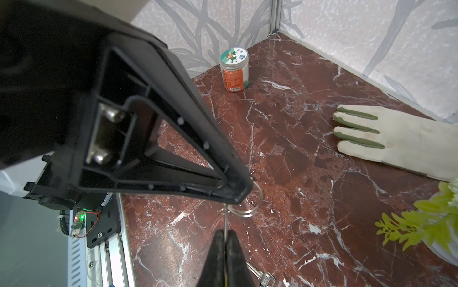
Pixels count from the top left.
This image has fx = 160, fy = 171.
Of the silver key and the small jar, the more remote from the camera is the small jar.
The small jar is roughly 78 mm across.
